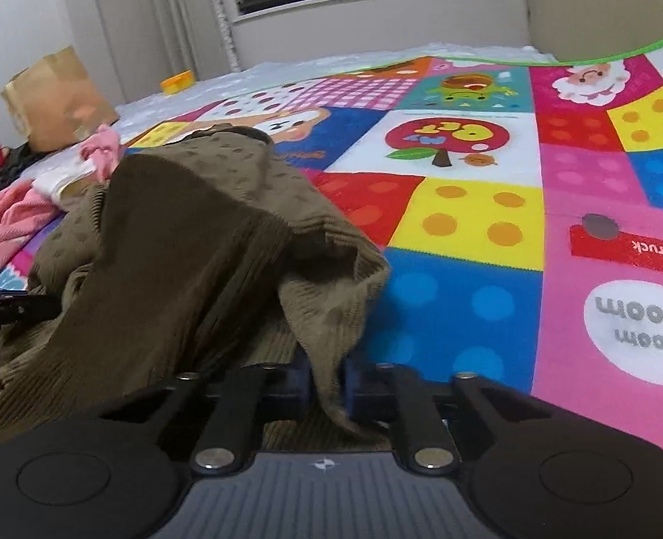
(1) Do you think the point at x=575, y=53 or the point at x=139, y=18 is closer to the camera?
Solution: point at x=575, y=53
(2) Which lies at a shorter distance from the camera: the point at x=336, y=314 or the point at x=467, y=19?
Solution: point at x=336, y=314
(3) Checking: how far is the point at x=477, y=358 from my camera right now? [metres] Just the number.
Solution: 0.153
